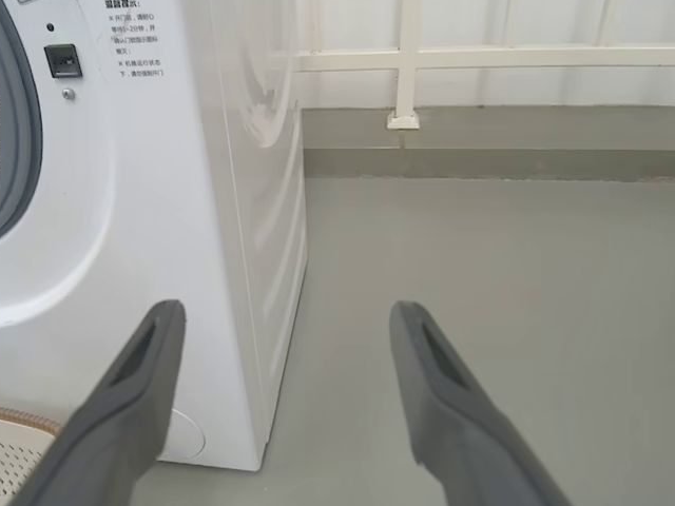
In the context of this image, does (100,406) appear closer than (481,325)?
Yes

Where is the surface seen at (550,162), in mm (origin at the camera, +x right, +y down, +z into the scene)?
(431, -187, 1136)

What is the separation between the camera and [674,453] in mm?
614

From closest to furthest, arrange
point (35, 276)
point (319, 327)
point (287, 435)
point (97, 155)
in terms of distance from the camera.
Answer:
point (97, 155) < point (35, 276) < point (287, 435) < point (319, 327)

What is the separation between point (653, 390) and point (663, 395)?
0.039ft

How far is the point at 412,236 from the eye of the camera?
98.0 centimetres

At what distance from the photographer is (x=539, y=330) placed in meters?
0.77

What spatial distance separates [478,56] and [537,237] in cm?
41.0

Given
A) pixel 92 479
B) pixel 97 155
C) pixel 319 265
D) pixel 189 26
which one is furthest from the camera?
pixel 319 265

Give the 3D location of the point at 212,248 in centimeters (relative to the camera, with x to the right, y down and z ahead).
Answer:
(-9.3, -0.3, 38.0)

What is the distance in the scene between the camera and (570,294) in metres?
0.84

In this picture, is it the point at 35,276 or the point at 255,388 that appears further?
the point at 255,388

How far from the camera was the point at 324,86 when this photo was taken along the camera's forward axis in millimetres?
1256

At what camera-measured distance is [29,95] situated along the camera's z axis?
33.8 centimetres

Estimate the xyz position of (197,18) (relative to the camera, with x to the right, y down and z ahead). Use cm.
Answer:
(-8.5, -14.2, 30.4)

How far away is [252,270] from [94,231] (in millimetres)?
142

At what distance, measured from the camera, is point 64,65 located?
12.70 inches

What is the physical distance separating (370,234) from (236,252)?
58.7 cm

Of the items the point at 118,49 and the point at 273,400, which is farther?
the point at 273,400

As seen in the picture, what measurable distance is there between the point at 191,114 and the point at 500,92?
113.7 centimetres

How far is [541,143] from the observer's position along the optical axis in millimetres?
1144

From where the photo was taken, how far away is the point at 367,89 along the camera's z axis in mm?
1250

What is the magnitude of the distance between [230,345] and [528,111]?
1.08 metres
